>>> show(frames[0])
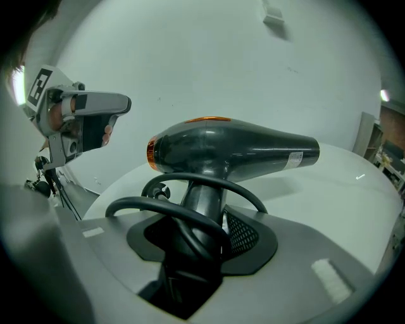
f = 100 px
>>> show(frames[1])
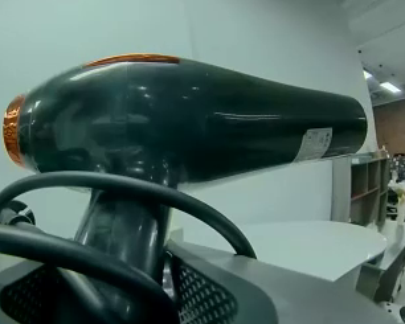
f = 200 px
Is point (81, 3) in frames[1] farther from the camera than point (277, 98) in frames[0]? yep
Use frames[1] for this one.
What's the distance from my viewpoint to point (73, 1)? 24 in
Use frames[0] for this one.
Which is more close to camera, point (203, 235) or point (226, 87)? point (203, 235)
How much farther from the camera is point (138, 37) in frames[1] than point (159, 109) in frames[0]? 15 in
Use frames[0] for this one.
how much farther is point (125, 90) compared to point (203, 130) 9 in
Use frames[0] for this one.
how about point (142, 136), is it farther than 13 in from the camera yep
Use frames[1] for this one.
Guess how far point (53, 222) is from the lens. 23 in
